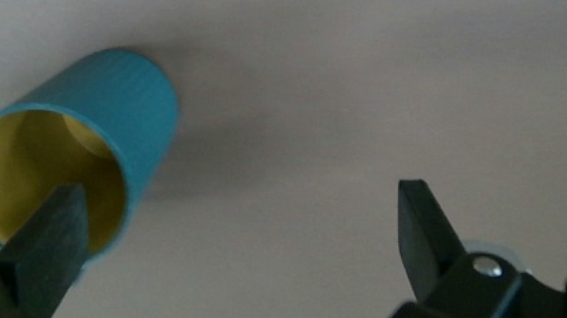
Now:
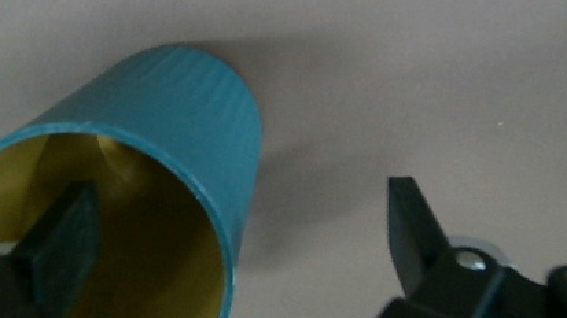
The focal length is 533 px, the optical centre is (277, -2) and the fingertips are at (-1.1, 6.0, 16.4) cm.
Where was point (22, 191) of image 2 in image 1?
[10, 148]
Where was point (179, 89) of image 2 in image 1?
[112, 82]
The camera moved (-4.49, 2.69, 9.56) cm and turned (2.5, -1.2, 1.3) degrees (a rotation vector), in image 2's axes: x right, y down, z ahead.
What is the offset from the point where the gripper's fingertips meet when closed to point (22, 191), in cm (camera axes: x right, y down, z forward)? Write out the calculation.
In image 1: (10, 148)
Lens distortion: small, but there's too little parallax to triangulate reliably
Estimated depth ≈ 17.8 cm
Right of the camera = (x - centre x) * depth / focal length = (22 - 277) * 17.8 / 533 = -8.5 cm
Down from the camera = (y - centre y) * depth / focal length = (191 - (-2)) * 17.8 / 533 = 6.4 cm
From the fingertips = (right, down, depth) - fingertips = (-8.5, 6.4, 17.8) - (-1.1, 6.0, 16.4) = (-7.4, 0.4, 1.4) cm
If I closed now, would that point be between the fingertips? no
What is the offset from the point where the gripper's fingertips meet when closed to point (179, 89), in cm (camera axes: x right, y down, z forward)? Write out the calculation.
In image 1: (112, 82)
Lens distortion: small
Corrected for the turn = (112, 82) rotated by (-2.5, 1.2, -1.3) degrees = (125, 109)
Disparity in x = 125 - 179 = -54 px
Pixels from centre = 125 - 277 = -152 px
Depth = (focal length * move right - pixels from centre * move ahead) / disparity = (533 * (-4.49) - (-152) * 9.56) / (-54) = (-2393.17 - (-1453.12)) / (-54) = -940.05 / (-54) = 17.4 cm
Right of the camera = (x - centre x) * depth / focal length = (179 - 277) * 17.4 / 533 = -3.2 cm
Down from the camera = (y - centre y) * depth / focal length = (89 - (-2)) * 17.4 / 533 = 3.0 cm
From the fingertips = (right, down, depth) - fingertips = (-3.2, 3.0, 17.4) - (-1.1, 6.0, 16.4) = (-2.1, -3.0, 1.0) cm
If I closed now, would that point be between the fingertips? no
